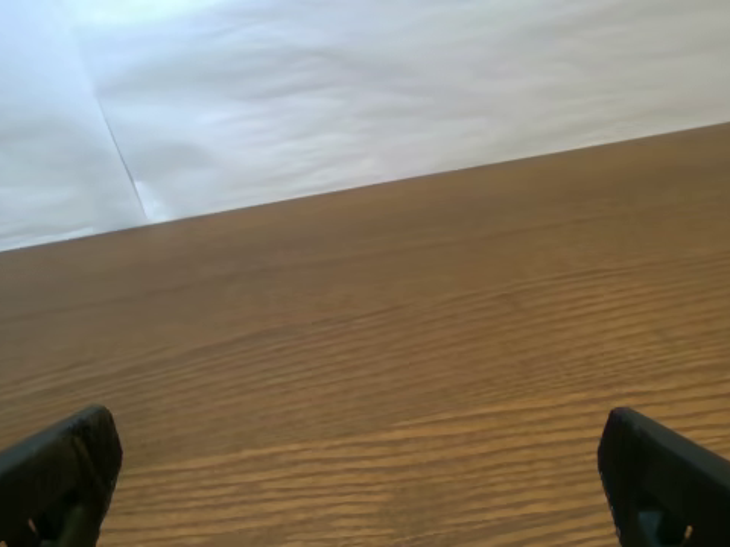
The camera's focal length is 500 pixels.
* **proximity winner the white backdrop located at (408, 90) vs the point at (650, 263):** the point at (650, 263)
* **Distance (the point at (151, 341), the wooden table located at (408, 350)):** 22.4cm
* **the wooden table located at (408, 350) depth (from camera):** 37.4cm
